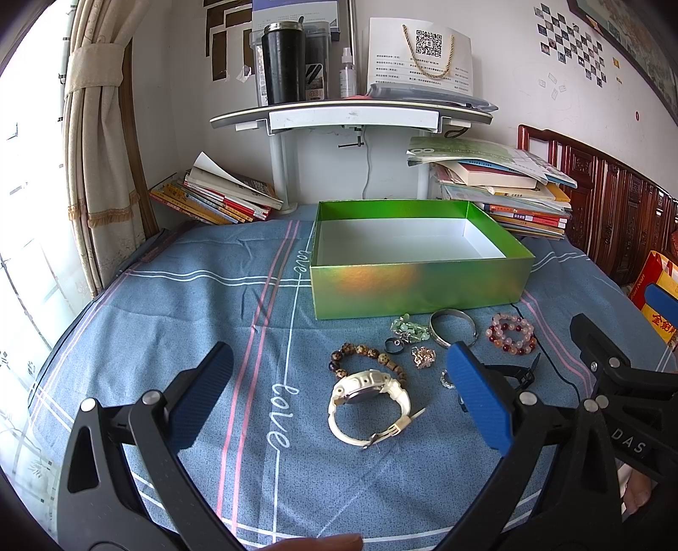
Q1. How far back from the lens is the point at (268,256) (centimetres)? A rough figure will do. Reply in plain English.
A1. Along the camera's viewing axis, the point at (268,256) is 42cm out.

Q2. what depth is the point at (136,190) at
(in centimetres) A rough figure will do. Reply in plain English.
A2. The z-distance from the camera to the point at (136,190) is 42cm.

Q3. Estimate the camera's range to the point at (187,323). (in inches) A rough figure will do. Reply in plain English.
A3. Seen from the camera, the point at (187,323) lies at a depth of 12in.

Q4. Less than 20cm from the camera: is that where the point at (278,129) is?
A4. no

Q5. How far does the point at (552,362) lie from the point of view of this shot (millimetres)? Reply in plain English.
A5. The range from the camera to the point at (552,362) is 206mm.

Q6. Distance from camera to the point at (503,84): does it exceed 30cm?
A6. yes

